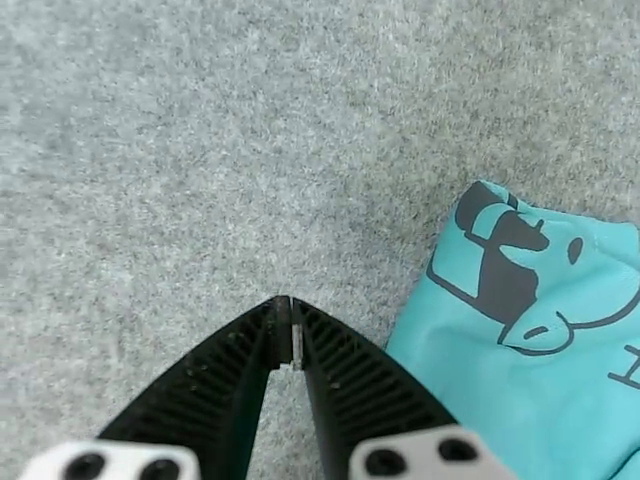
Which is the closer of the two, the spot at 561,100 or the spot at 27,149?
Answer:
The spot at 27,149
please estimate depth for the spot at 565,24
[inches] No need to be exact.
Answer:
8 in
Could you tell me how far apart the spot at 27,149 and the spot at 95,326 really are, in inches? No need to be exact.
Answer:
3 in
Camera-to-spot at 95,326 range, in inches? No need to be exact.
Answer:
7 in
Estimate the distance between the camera and the spot at 555,331. [inches] No need to be exact.
Answer:
8 in
If I'm looking through this camera, how far away is the spot at 131,243, in inches? No need to be exact.
Answer:
7 in
